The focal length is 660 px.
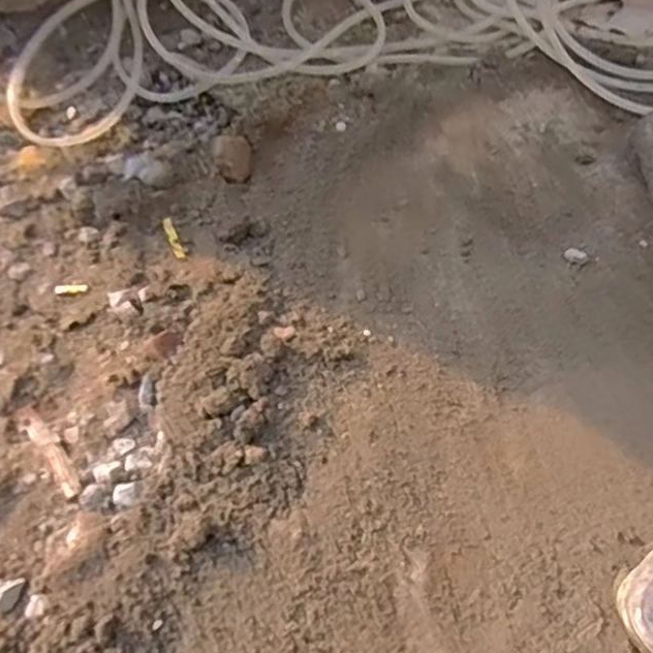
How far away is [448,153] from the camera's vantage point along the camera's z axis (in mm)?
776

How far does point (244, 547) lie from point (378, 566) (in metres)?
0.116

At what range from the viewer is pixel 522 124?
2.606ft

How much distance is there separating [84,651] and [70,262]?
404mm

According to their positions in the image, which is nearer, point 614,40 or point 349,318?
point 349,318

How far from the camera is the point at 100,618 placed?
52.3 centimetres

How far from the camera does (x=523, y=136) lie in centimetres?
78.3

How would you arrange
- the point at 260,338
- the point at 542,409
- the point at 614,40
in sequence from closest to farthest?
the point at 542,409, the point at 260,338, the point at 614,40

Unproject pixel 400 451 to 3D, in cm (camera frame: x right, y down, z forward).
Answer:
(6.8, 11.3, 58.6)

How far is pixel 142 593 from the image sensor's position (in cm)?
53.5

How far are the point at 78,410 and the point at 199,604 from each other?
0.748 ft

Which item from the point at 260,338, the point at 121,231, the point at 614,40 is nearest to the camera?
the point at 260,338

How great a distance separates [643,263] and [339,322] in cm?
32.4

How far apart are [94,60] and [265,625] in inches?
29.63

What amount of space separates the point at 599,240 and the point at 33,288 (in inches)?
23.83

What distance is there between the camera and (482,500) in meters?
0.556

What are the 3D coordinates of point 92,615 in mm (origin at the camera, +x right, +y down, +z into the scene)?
(-185, 230, 525)

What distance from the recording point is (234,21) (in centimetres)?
86.7

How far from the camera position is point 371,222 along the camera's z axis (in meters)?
0.734

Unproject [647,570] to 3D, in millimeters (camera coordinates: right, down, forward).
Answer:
(240, 182, 457)

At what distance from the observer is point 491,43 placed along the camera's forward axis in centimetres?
86.6

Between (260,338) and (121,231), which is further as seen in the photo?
(121,231)
